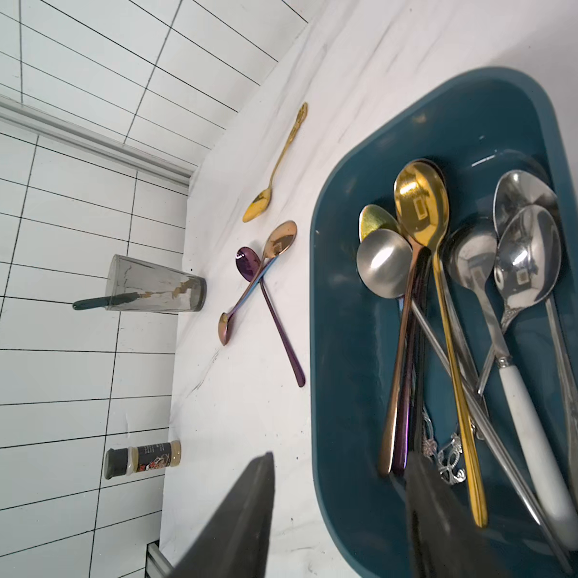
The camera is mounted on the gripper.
1. Robot, how far are your fingertips from the long thin gold spoon at (262,199) (cm)?
40.2
2. fingers to the purple spoon at (246,257) how far
Give it in cm.
37.1
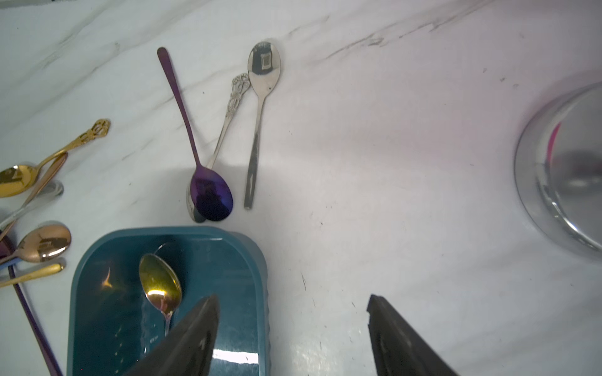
3. Robot, how far are your fingertips from the dark shiny spoon at (210,195) (cm)?
15.7
4. fingers to the silver spoon at (264,58) how far
Give it in cm.
22.0
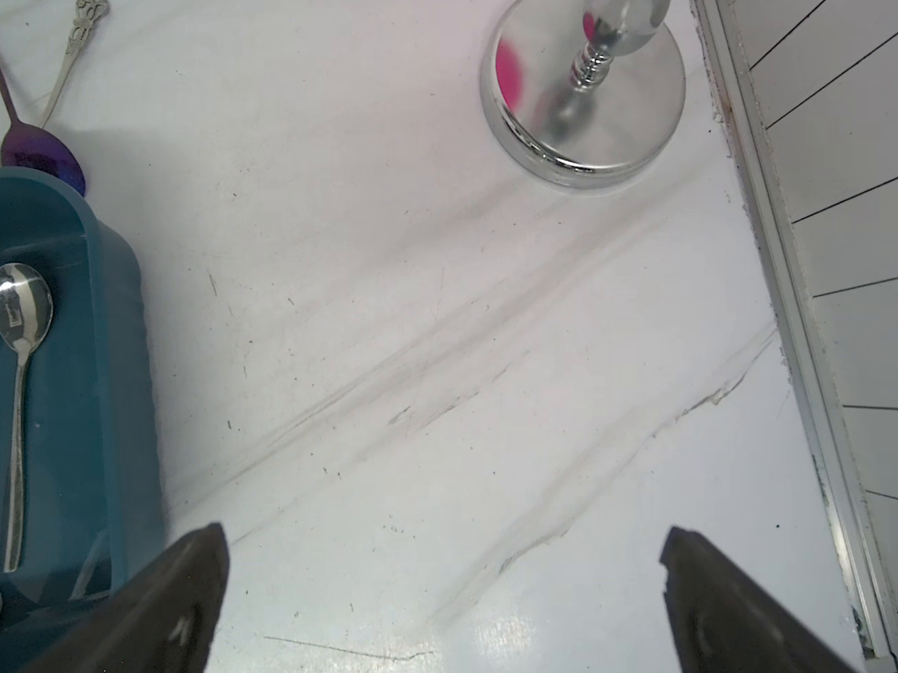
5. Robot, how far are your fingertips from the dark shiny spoon (cm)?
35.8
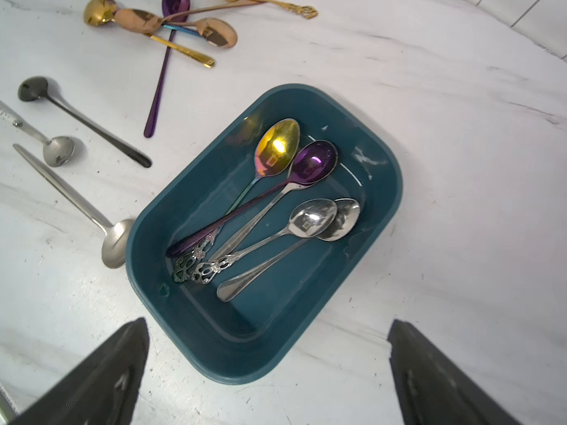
6. Robot, how far are your fingertips from the purple spoon at (314,162) (cm)?
21.9
